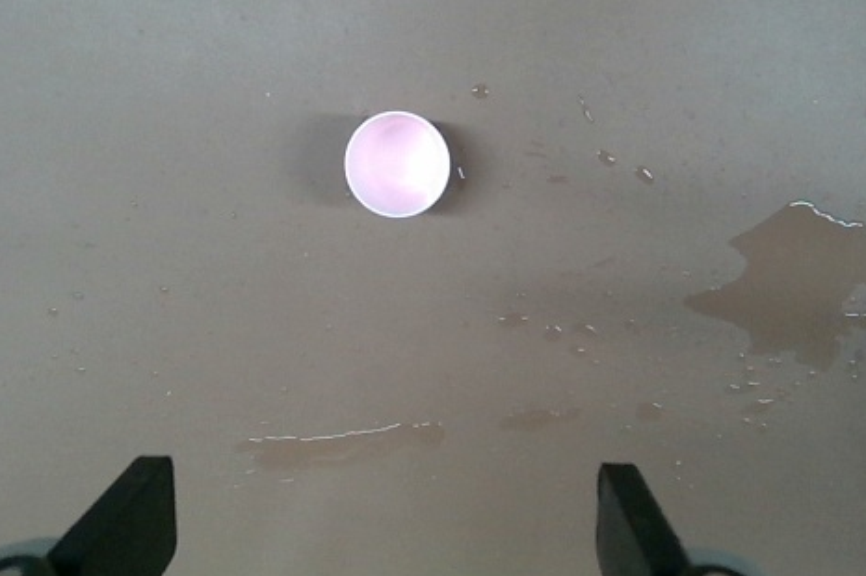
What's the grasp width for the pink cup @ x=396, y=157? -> 8.2cm
